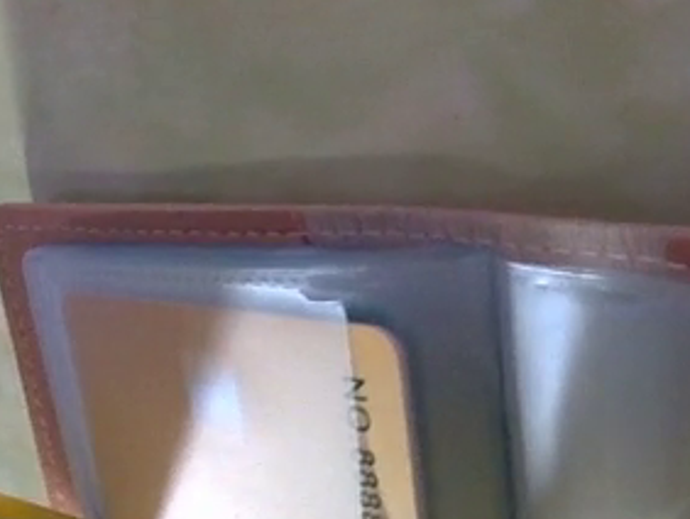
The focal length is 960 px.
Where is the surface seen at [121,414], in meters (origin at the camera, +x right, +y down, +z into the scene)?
(-0.028, 0.019, 0.121)

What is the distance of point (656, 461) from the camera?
79 millimetres

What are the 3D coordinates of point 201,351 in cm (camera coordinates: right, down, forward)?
(-1.5, 1.0, 10.6)

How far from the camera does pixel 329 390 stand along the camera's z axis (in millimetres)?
94

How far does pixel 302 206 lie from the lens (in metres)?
0.105

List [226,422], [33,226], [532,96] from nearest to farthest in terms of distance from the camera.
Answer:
[532,96]
[226,422]
[33,226]

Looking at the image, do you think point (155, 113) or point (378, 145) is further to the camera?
point (155, 113)

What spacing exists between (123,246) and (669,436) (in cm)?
7.0

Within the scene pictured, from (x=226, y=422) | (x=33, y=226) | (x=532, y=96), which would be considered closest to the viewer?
(x=532, y=96)

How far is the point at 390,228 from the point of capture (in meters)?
0.097

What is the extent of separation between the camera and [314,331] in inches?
3.67

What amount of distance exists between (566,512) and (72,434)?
0.235 feet

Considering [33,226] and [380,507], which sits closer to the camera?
[380,507]

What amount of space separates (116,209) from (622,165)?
0.224 ft

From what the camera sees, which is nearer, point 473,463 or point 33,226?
point 473,463

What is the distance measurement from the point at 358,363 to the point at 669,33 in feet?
0.131

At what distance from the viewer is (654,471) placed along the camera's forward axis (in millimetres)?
80

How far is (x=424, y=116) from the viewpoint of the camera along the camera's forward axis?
0.093 m

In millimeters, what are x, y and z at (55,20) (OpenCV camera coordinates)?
(-36, -30, 127)

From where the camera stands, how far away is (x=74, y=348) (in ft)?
0.408

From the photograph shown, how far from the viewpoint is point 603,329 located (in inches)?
3.15

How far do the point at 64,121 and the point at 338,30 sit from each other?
0.162 ft

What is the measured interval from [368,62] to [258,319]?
0.028 meters
